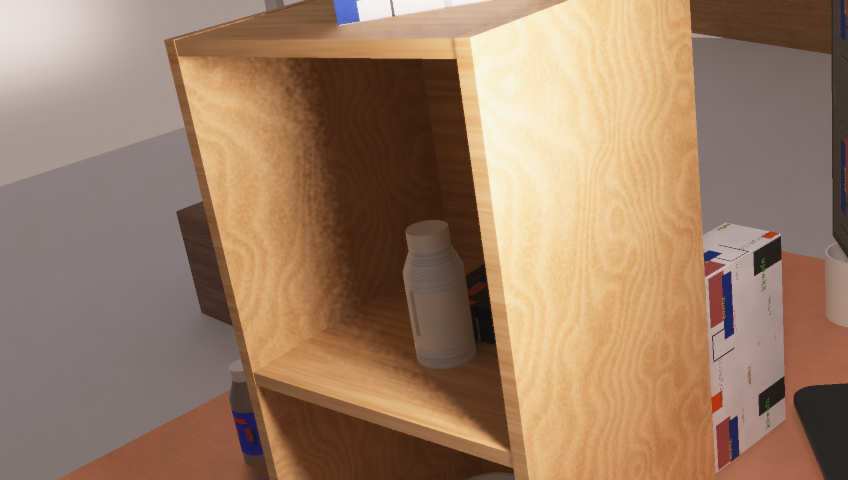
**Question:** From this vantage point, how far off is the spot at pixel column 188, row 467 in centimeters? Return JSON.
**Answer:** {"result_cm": 113.9}

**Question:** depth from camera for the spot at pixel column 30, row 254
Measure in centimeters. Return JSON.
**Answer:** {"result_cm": 410.2}

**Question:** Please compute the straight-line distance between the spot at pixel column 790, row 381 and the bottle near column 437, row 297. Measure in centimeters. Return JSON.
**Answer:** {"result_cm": 59.1}

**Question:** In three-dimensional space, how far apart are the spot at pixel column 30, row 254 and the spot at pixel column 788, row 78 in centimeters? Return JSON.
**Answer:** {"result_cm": 354.6}

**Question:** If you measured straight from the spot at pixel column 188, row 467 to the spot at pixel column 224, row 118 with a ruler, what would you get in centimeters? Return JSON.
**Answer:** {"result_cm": 56.5}

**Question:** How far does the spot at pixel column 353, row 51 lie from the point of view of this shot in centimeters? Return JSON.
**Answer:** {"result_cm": 56.6}

